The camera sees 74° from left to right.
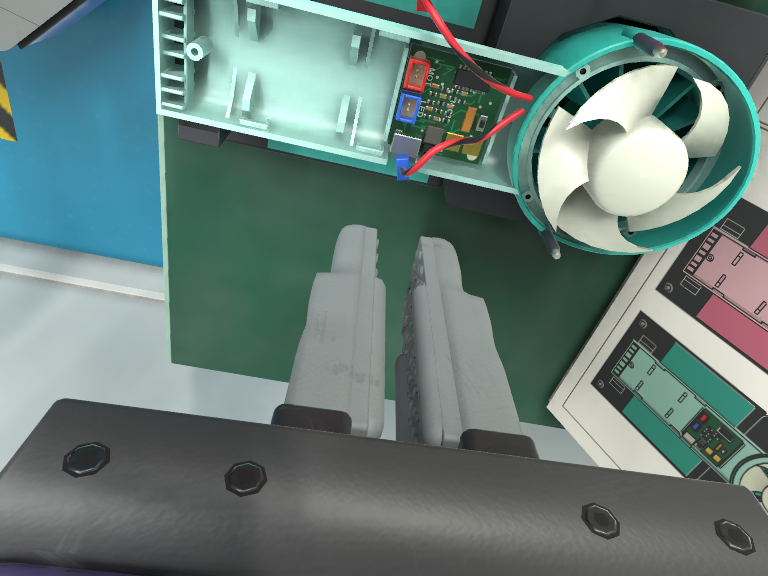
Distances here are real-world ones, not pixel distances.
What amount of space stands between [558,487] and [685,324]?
168 millimetres

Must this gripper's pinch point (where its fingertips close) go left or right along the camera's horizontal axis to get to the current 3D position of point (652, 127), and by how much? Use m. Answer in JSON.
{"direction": "right", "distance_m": 0.066}

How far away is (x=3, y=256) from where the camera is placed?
1.06m

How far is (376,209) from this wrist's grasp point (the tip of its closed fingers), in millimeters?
62

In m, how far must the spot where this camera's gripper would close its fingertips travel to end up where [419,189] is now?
0.06

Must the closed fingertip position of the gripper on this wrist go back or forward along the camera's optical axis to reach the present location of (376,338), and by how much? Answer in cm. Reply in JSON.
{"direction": "back", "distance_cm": 5.1}

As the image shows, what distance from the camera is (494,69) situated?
0.452ft

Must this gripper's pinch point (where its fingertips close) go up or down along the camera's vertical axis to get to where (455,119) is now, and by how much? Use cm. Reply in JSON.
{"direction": "up", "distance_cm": 4.4}

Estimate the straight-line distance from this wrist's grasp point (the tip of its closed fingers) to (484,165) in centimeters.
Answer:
4.4

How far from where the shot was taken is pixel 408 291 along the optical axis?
15.0 cm

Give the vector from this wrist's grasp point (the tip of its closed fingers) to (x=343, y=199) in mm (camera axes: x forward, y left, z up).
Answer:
(53, 18, 31)

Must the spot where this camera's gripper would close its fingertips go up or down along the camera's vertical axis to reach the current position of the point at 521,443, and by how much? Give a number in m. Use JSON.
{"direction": "down", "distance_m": 0.030}

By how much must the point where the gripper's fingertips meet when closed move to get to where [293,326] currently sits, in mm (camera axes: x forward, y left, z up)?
(94, 46, -23)

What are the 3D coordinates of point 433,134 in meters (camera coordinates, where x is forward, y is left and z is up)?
(0.146, -0.014, 0.044)

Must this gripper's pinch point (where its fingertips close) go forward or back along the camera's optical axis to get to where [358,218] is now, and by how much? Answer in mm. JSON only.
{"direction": "forward", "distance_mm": 58}

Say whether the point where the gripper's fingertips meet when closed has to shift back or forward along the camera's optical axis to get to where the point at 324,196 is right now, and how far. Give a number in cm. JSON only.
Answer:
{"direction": "forward", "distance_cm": 5.2}

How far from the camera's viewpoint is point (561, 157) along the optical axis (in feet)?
0.46

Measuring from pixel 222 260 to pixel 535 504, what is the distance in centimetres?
19.0

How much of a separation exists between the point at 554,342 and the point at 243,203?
0.524 feet

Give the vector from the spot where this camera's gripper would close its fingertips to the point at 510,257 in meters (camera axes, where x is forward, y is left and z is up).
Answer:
(0.068, -0.053, 0.009)
